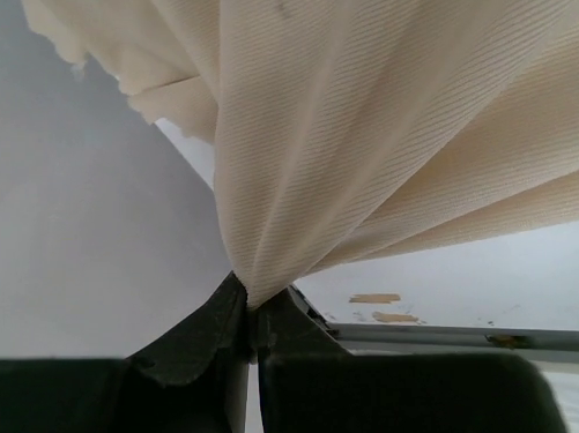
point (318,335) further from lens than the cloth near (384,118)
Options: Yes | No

No

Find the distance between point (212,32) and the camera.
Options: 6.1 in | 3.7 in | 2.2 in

6.1 in

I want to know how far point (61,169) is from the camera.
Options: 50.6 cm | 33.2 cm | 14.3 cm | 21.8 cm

21.8 cm

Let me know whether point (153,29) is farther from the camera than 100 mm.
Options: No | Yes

Yes

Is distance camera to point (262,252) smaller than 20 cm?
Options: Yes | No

Yes

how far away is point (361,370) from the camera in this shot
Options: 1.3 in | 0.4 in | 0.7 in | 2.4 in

1.3 in

